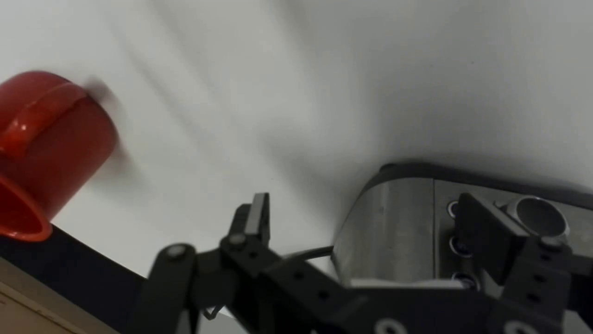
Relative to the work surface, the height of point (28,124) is 0.054m.
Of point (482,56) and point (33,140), point (33,140) is higher.
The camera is 0.161m above the work surface.
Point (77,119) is 0.024m above the work surface.
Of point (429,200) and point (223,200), point (429,200) is higher.
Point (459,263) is 0.065m above the work surface.
